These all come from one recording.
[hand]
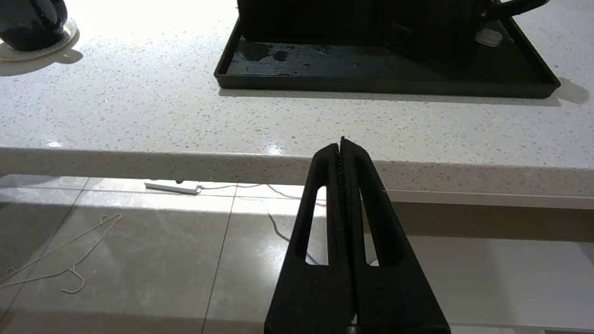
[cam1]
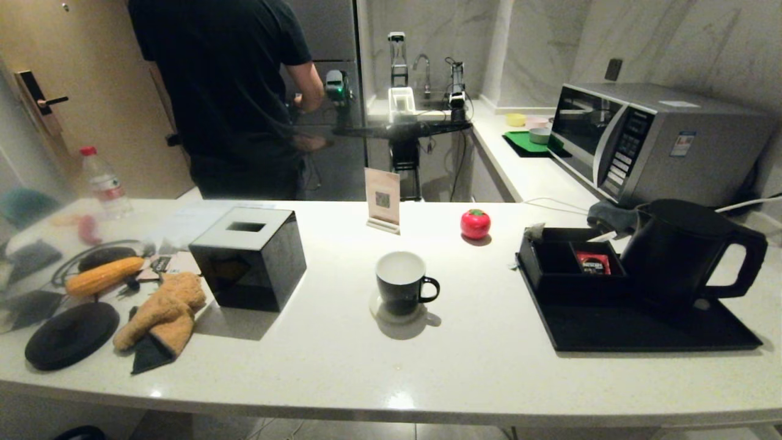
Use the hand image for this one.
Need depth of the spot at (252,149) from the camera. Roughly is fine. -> 31 cm
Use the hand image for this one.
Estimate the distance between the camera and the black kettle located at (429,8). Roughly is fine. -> 37 cm
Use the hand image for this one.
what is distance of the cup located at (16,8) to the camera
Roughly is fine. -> 41 cm
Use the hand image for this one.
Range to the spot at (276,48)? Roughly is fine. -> 42 cm
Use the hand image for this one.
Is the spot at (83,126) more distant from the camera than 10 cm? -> yes
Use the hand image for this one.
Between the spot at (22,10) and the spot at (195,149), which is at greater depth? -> the spot at (22,10)
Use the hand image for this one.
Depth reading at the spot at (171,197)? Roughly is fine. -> 142 cm
